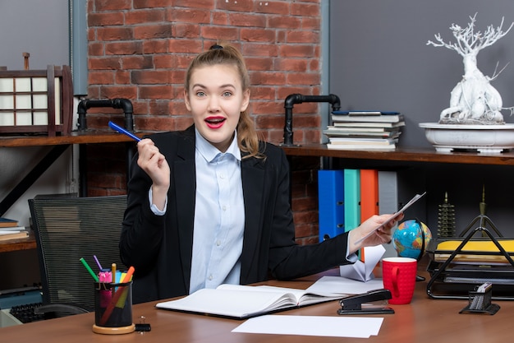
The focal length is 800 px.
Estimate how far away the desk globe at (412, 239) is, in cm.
220.9
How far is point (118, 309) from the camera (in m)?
1.620
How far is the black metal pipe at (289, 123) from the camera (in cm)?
366.2
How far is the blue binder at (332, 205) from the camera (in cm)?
359.8
